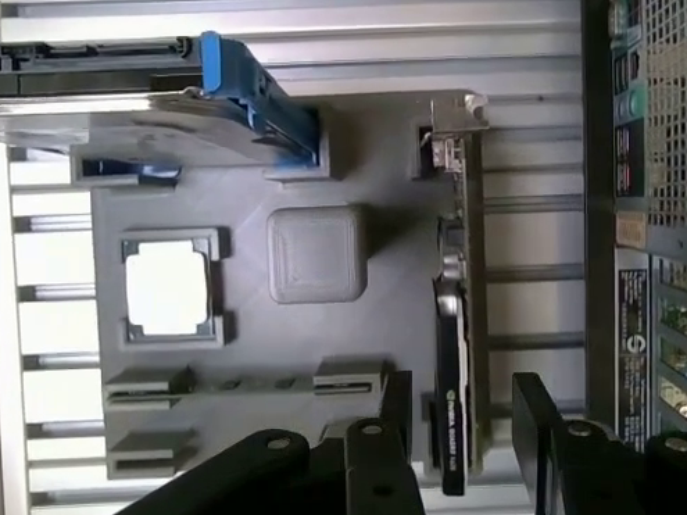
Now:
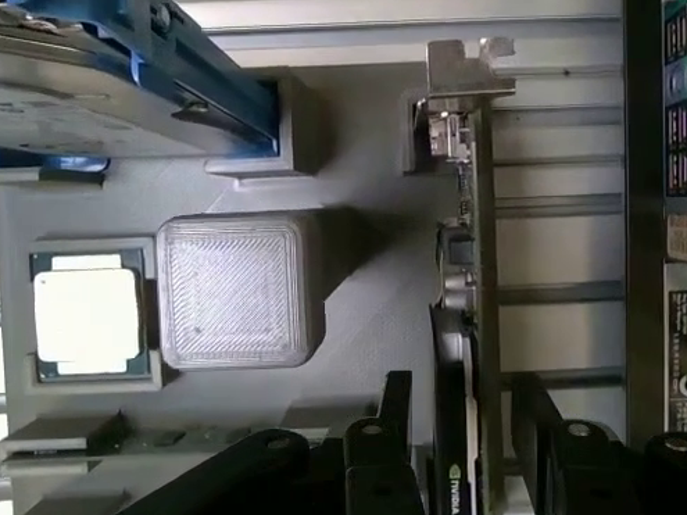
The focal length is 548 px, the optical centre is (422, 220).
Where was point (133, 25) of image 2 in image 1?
[255, 94]
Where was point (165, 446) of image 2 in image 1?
[228, 389]
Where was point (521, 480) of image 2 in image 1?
[507, 425]
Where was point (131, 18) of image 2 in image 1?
[255, 91]
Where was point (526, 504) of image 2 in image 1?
[509, 444]
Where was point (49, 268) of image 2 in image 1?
[136, 252]
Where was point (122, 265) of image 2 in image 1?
[194, 250]
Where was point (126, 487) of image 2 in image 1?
[193, 425]
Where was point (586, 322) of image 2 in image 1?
[555, 296]
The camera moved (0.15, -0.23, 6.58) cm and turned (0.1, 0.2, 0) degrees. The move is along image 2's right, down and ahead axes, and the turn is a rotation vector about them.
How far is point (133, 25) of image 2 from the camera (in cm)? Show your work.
In image 1: (255, 94)
Lens distortion: small
With the camera's turn undone = (255, 94) rotated by (-0.1, -0.2, 0) degrees = (253, 95)
Parallax in x = 253 - 133 = 120 px
Pixels from centre = 253 - 422 = -169 px
Depth = (focal length * move right - pixels from centre * move ahead) / parallax = (548 * 0.15 - (-169) * 6.58) / 120 = (82.2 - (-1112.02)) / 120 = 1194.22 / 120 = 10.0 cm
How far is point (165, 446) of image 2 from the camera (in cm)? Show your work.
In image 1: (228, 389)
Lens distortion: small
With the camera's turn undone = (228, 389) rotated by (-0.1, -0.2, 0) degrees = (226, 390)
Parallax in x = 226 - 165 = 61 px
Pixels from centre = 226 - 422 = -196 px
Depth = (focal length * move right - pixels from centre * move ahead) / parallax = (548 * 0.15 - (-196) * 6.58) / 61 = (82.2 - (-1289.68)) / 61 = 1371.88 / 61 = 22.5 cm
